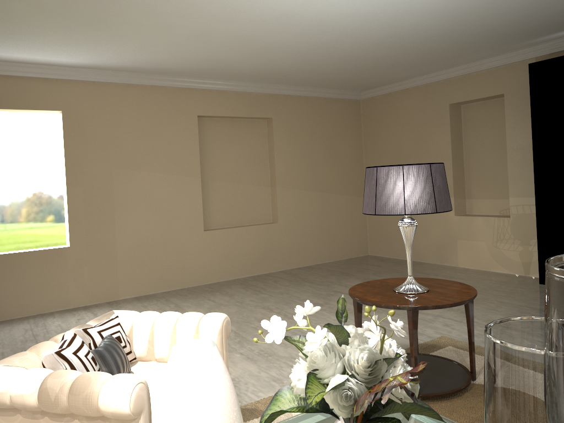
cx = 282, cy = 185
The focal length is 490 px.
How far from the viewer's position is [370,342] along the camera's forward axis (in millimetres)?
1250

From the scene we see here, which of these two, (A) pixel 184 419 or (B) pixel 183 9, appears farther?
(B) pixel 183 9

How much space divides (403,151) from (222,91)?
2.49m

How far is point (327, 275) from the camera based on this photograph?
18.9 ft

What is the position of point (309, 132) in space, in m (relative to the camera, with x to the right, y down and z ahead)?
(0.36, -0.70, 6.50)

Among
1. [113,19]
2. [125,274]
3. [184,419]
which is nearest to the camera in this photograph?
[184,419]

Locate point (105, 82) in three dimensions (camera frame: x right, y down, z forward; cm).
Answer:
(-182, -106, 503)

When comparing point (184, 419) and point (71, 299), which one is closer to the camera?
point (184, 419)

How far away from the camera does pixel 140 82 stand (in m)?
5.21

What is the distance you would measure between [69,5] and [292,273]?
12.7 feet

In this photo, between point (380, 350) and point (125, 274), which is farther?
point (125, 274)

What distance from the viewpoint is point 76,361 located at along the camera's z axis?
1.76 metres

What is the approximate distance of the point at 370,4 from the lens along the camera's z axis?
3.49 m

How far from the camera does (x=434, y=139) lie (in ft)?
19.7

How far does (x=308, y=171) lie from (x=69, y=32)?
3511 mm

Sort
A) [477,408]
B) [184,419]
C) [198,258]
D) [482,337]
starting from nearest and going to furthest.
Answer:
[184,419]
[477,408]
[482,337]
[198,258]

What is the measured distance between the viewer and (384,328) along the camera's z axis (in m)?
1.21

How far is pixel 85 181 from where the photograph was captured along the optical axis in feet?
16.1

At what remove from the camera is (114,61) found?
15.4 feet

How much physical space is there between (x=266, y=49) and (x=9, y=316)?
11.2 ft

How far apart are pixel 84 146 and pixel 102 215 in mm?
713

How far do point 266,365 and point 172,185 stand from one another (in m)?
2.87

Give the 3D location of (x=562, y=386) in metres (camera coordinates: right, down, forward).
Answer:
(0.40, 0.29, 0.69)
